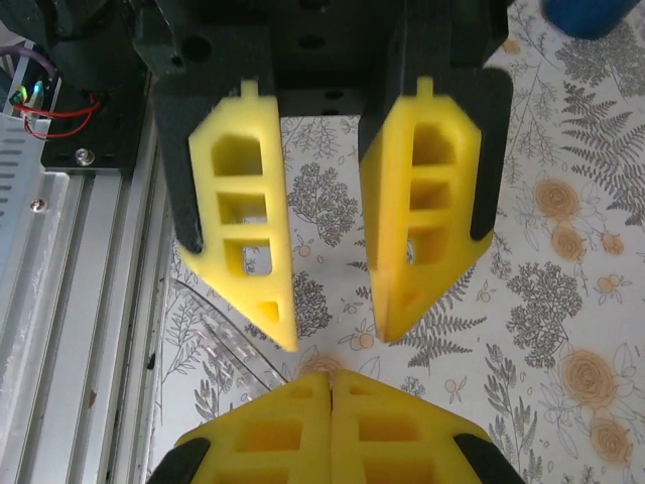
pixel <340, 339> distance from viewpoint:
284 mm
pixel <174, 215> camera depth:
88 mm
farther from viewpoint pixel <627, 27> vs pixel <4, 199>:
Pixel <627, 27>
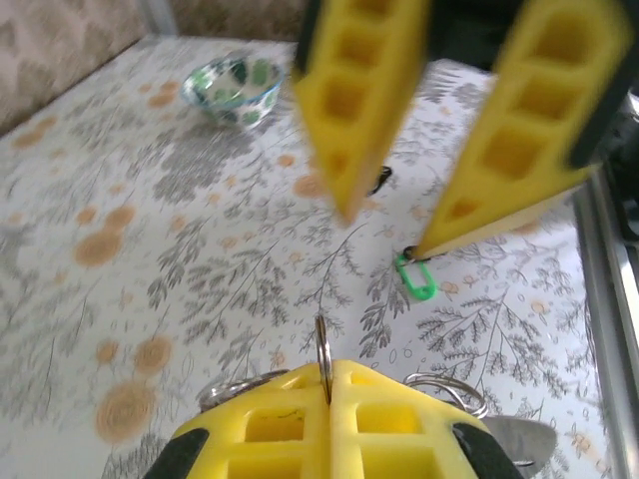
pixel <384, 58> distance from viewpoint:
87 mm
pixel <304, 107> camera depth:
94 mm
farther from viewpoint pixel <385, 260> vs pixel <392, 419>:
Pixel <385, 260>
